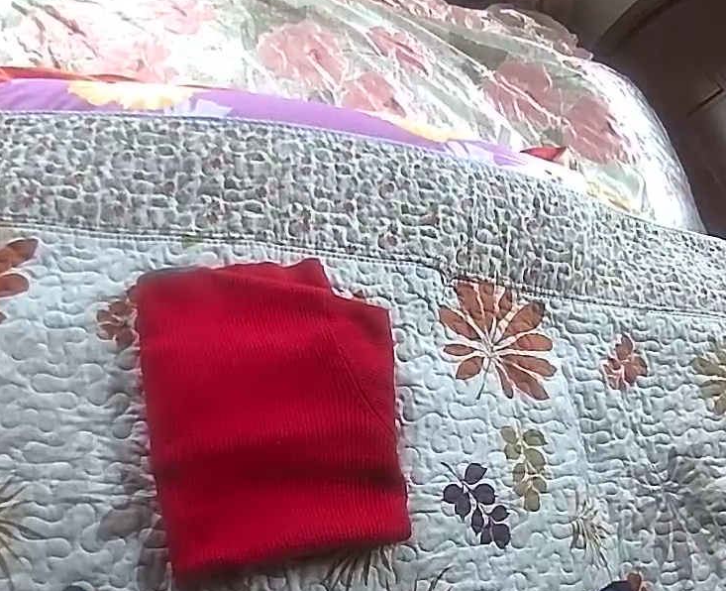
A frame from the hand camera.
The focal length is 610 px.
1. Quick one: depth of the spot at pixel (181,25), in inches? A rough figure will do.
Estimated at 46 inches.
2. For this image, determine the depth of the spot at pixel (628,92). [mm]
Close to 1441 millimetres.
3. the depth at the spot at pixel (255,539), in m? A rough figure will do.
Around 0.47 metres.
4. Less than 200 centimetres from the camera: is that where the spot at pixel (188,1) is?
Yes
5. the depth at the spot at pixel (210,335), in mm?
The depth is 544 millimetres.
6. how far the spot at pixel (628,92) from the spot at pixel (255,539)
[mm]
My estimate is 1462 millimetres.
